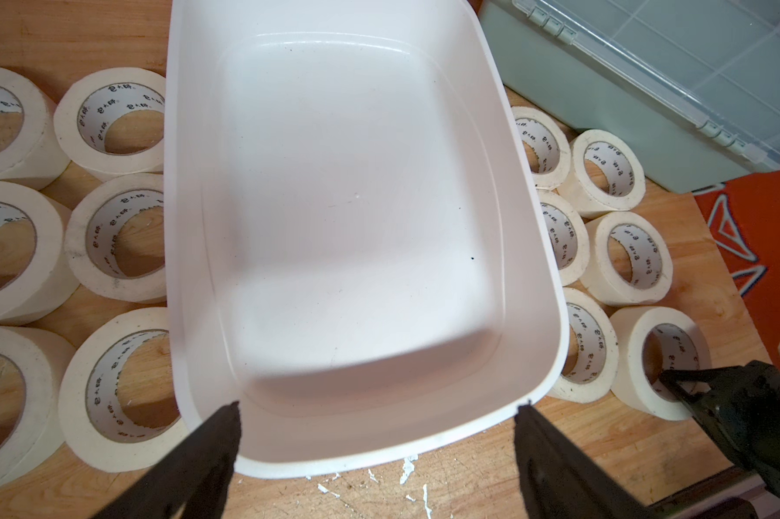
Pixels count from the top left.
The white storage box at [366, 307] appears at a camera distance of 319 mm.
The lateral move that lines the hand up with the white storage box is 6 mm to the left.
